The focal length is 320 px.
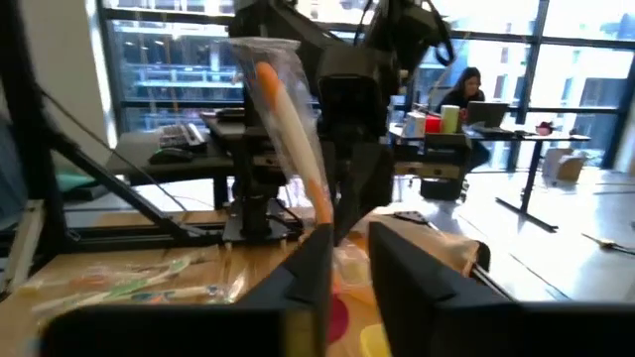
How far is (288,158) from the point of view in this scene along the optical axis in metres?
0.15

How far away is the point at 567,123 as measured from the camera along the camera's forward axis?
4108 mm

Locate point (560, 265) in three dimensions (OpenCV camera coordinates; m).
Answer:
(1.633, 0.602, 2.193)

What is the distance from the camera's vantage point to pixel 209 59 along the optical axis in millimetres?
3478

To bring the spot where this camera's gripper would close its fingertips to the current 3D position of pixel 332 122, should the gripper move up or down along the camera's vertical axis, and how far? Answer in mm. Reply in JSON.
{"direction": "up", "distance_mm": 66}

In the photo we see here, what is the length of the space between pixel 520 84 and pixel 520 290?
280.6 cm

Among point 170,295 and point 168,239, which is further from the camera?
point 168,239

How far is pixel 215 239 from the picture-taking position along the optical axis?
2.063ft

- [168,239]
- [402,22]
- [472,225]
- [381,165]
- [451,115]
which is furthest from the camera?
[472,225]

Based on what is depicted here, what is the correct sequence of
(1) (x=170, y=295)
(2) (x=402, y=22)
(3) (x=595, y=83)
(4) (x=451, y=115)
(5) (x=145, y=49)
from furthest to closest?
(3) (x=595, y=83), (5) (x=145, y=49), (4) (x=451, y=115), (1) (x=170, y=295), (2) (x=402, y=22)

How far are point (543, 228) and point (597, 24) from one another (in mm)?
2752

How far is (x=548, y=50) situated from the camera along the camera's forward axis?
3.73 metres

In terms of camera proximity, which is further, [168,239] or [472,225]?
[472,225]

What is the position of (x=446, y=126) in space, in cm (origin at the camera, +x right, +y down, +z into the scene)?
(95.6, -40.2, 248.3)

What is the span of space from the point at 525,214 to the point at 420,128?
1472 millimetres

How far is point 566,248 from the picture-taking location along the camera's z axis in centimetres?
242.2

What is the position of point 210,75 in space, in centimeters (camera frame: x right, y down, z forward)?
(-124.6, -113.1, 352.5)

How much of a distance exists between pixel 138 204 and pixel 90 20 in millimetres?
3454

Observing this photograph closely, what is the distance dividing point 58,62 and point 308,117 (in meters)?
3.96

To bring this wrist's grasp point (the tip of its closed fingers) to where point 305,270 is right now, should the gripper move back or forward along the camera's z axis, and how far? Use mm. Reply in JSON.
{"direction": "back", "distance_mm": 39}

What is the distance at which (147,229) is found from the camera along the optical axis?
25.55 inches

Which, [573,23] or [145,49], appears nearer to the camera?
[145,49]

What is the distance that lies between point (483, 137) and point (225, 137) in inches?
82.75

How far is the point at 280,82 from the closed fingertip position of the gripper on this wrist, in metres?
0.08

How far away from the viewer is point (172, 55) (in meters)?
3.43

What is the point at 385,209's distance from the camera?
80.3 cm

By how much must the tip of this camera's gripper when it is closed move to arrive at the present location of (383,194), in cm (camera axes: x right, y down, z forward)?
(3.8, -0.5, 15.1)
